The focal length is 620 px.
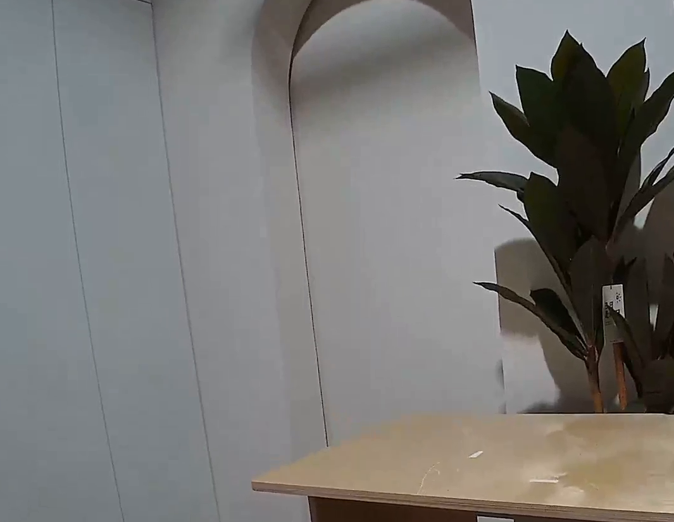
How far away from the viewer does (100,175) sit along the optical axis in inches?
82.70

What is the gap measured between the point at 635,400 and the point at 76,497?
5.412 feet

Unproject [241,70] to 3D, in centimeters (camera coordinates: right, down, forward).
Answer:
(-31.3, -62.7, 213.5)

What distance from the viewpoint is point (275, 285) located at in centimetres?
209.6

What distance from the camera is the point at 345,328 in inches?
84.01

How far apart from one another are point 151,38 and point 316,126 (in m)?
0.705

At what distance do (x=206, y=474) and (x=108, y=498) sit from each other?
412mm

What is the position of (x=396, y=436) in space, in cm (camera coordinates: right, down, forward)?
(12.8, 38.1, 134.1)

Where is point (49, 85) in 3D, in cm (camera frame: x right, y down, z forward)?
(-89.1, -55.6, 199.4)

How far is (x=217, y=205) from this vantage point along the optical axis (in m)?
2.211

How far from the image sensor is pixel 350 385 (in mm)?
2125

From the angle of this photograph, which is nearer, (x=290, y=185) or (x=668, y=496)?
(x=668, y=496)

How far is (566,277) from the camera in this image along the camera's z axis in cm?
133.0

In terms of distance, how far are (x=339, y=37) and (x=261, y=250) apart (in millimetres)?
741

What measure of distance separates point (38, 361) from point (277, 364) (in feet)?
2.414

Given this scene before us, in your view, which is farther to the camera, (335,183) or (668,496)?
(335,183)

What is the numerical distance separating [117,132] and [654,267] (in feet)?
5.678

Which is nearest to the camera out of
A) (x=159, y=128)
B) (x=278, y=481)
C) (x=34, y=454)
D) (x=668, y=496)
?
(x=668, y=496)

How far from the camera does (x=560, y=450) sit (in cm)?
104.0

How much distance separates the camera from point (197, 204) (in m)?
2.260

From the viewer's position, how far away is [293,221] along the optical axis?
7.236 feet

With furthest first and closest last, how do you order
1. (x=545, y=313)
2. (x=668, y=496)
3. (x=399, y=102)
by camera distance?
(x=399, y=102)
(x=545, y=313)
(x=668, y=496)
